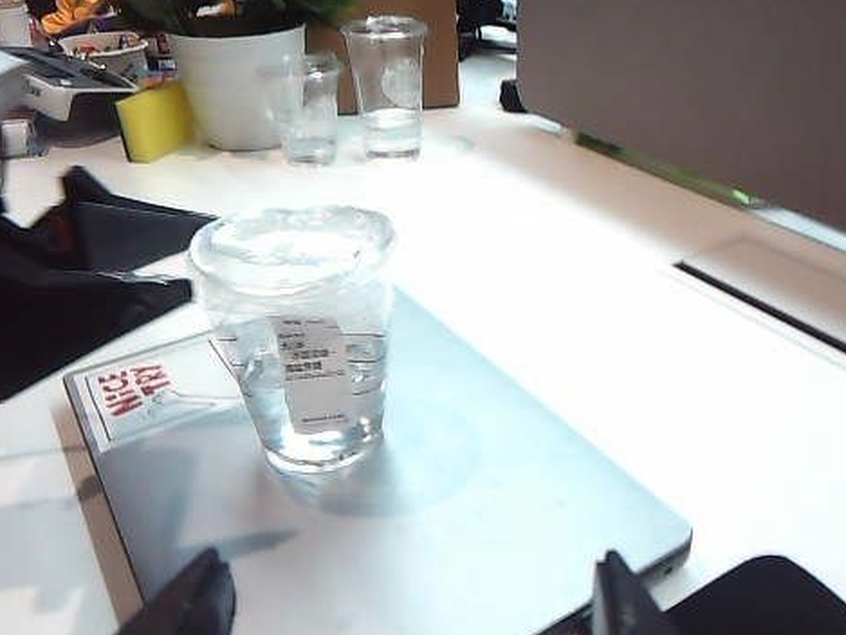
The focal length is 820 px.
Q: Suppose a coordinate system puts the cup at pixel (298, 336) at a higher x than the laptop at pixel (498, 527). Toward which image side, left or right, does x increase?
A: Left.
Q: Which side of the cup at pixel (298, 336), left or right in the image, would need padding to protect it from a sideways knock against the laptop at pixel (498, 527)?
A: Right.
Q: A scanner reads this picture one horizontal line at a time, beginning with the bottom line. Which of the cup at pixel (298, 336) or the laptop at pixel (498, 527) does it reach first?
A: The laptop.
